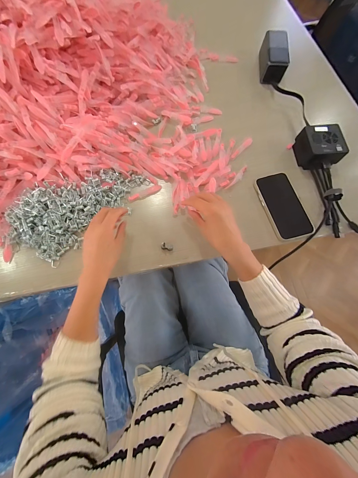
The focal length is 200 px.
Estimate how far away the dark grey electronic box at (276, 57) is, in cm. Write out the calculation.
Endpoints: (274, 30), (274, 85)
True span ≈ 14.5 cm
Span in the image = 85 - 30 = 55 px
Distance = focal length × true span / span in the image = 200 × 14.5 / 55 = 52.7 cm
